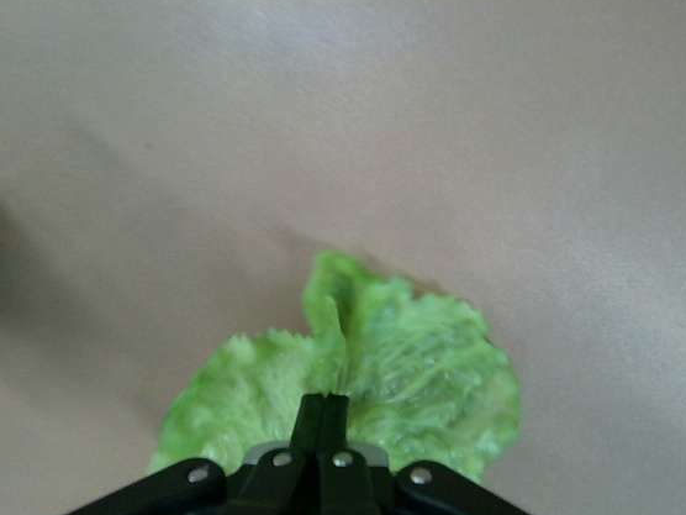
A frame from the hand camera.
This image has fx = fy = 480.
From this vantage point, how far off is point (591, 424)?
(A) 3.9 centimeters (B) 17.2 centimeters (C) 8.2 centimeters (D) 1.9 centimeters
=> B
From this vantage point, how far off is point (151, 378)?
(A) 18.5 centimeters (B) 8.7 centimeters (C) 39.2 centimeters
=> A
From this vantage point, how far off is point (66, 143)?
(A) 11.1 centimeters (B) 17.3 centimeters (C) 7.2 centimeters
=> B
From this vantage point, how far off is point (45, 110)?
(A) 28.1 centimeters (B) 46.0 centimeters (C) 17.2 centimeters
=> C
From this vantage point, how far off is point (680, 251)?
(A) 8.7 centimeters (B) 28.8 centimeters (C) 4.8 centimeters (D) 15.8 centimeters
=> D
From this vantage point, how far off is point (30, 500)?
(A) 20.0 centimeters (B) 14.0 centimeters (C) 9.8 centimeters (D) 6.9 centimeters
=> A
